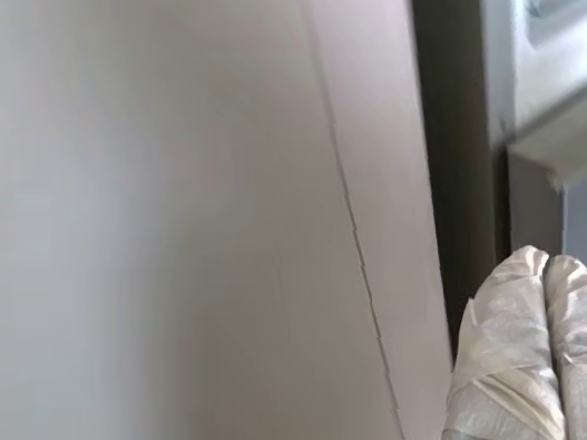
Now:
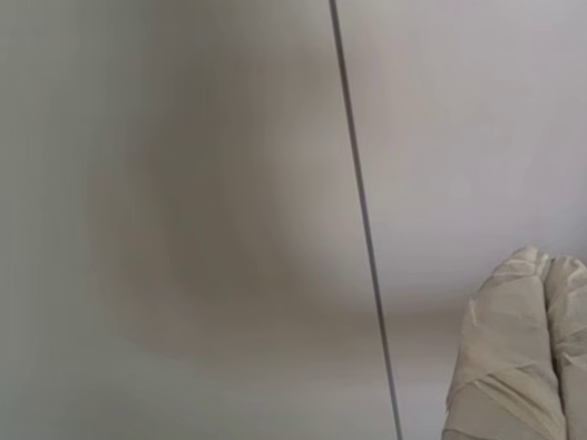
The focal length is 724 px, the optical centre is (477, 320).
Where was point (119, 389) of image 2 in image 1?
out of view
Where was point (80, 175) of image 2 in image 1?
out of view
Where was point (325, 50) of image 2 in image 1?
out of view
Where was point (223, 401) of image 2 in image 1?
out of view
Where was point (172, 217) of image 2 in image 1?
out of view
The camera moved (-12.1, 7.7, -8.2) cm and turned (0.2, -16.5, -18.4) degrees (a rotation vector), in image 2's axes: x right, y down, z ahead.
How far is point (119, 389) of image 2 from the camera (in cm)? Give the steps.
In image 1: out of view, so can't triangulate
Depth ≈ 64.4 cm
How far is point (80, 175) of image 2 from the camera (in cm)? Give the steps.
In image 1: out of view, so can't triangulate
Depth ≈ 49.3 cm
